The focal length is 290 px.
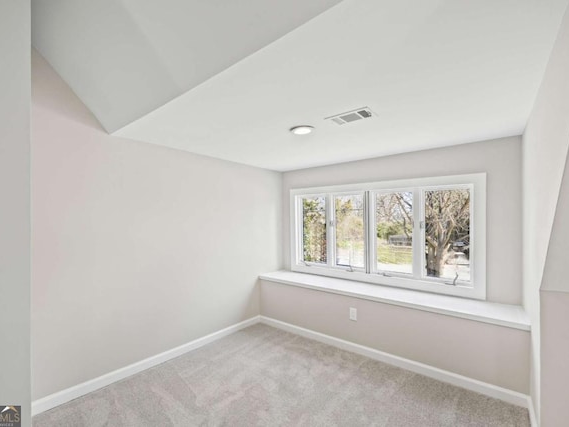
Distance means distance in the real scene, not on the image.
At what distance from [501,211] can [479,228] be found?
23 cm

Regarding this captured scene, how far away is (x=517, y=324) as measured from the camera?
216cm

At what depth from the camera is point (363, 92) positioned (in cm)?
167

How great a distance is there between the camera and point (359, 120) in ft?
6.96

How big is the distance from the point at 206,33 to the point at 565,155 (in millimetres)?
1567

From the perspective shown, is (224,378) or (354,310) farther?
(354,310)

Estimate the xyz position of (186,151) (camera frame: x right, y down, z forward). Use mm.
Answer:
(-1025, -646, 2965)

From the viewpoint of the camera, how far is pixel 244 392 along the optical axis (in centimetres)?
230

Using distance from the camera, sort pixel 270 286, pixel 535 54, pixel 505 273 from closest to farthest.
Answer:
pixel 535 54
pixel 505 273
pixel 270 286

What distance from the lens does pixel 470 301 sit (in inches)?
106

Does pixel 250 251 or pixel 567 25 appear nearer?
pixel 567 25

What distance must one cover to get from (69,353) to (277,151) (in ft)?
8.17

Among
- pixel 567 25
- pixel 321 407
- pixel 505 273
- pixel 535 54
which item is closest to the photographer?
pixel 567 25

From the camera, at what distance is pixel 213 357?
2.85 m

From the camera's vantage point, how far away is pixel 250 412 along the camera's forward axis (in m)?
2.07

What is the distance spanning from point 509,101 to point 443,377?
220cm

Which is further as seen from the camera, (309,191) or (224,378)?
(309,191)

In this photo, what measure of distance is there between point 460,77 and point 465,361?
7.21 ft

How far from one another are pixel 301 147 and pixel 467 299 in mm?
2144

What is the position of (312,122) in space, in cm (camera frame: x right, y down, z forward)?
(21, -68, 216)

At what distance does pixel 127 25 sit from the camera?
1.39m

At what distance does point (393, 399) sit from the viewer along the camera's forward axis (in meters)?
2.24

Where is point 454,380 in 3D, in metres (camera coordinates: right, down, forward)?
(1.42, 1.39, 2.44)
